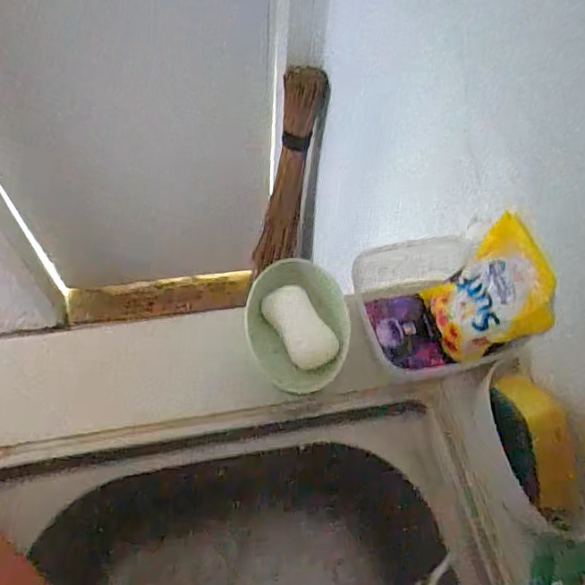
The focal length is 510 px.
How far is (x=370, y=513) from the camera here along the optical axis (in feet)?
1.41

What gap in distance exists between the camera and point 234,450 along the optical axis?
431 millimetres

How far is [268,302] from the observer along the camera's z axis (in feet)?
1.47

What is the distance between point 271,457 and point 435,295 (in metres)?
0.21

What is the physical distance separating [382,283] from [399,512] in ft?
0.69

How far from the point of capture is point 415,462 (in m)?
0.43

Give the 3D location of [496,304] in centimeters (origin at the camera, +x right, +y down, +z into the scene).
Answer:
(16.6, 1.0, 41.4)

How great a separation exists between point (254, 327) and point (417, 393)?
15.6 cm

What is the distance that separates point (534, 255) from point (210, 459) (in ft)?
1.02

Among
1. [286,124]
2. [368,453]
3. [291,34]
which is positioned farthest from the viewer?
[368,453]

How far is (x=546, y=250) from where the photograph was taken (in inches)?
15.15

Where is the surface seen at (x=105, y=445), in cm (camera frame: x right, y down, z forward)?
(-15.4, 12.6, 41.8)

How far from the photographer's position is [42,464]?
0.41 metres

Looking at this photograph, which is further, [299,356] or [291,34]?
[299,356]

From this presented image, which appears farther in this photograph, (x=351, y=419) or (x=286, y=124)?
(x=351, y=419)

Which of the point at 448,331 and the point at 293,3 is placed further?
the point at 448,331

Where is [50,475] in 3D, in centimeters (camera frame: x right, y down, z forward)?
(-19.4, 14.6, 40.7)

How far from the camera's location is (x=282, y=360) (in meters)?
0.44

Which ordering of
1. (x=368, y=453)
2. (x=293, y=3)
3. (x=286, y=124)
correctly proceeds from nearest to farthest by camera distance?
(x=293, y=3), (x=286, y=124), (x=368, y=453)

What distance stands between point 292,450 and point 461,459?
141 mm

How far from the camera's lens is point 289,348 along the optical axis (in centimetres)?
43.7

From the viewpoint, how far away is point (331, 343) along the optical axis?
0.44 meters

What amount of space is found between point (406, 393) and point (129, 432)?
0.790 feet
